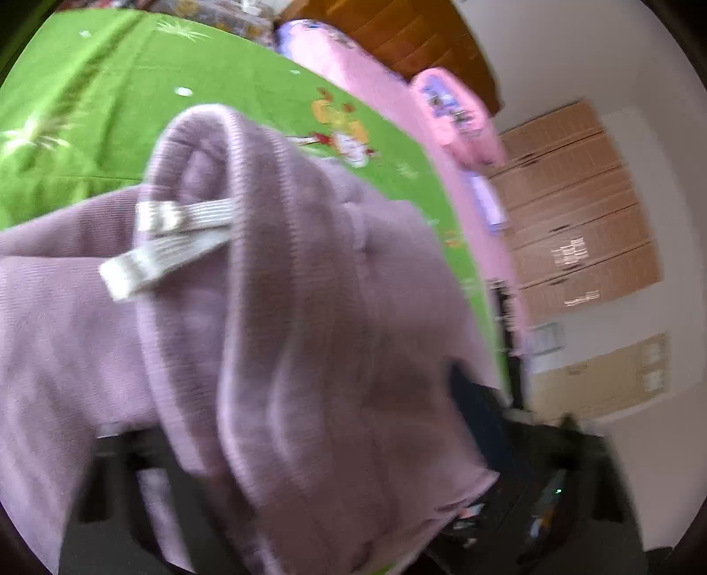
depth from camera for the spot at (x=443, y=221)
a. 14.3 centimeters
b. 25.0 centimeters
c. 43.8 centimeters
c
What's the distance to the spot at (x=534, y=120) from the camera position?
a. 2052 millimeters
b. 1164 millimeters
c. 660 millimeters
a
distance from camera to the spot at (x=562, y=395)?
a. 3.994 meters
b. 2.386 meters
b
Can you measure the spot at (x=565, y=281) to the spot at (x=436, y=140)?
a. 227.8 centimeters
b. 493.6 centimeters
a
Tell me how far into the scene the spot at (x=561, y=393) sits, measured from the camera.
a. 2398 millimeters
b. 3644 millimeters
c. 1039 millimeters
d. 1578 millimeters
a
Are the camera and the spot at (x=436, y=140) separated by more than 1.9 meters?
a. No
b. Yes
a
